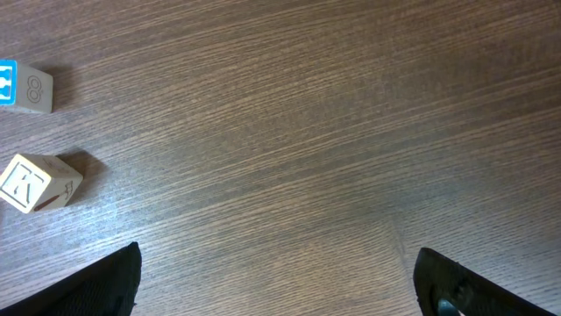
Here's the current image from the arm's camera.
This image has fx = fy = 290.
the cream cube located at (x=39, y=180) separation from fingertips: 18.1 cm
